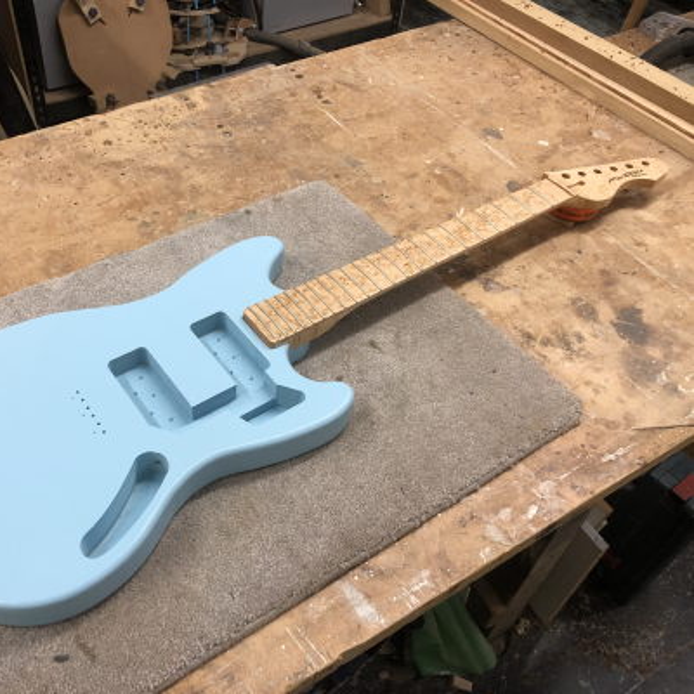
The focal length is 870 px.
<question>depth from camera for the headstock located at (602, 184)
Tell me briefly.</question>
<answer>Around 1.075 m.</answer>
